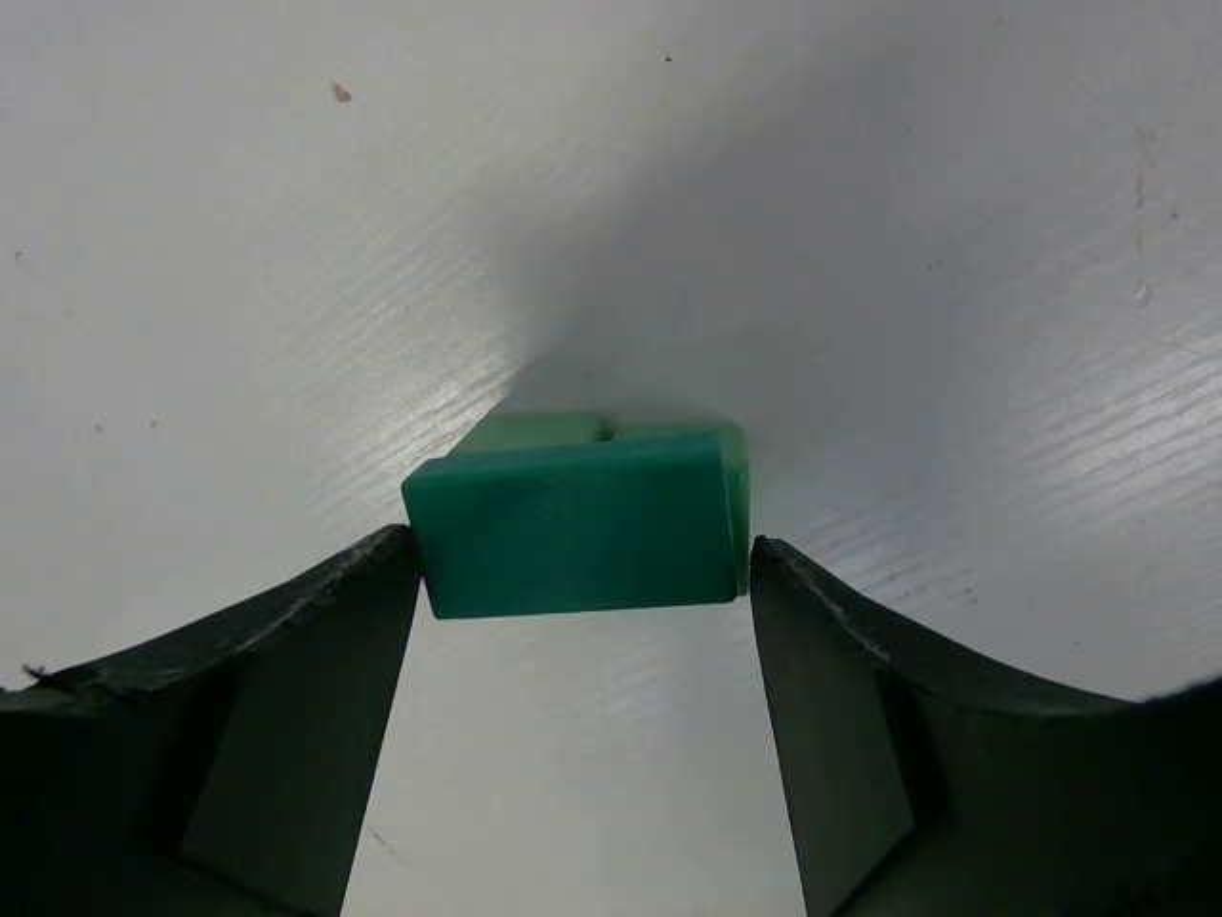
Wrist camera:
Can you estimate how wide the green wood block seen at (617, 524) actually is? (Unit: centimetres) approximately 3.2 cm
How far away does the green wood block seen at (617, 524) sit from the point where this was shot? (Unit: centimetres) approximately 13.6 cm
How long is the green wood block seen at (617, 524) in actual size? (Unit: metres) approximately 0.058 m
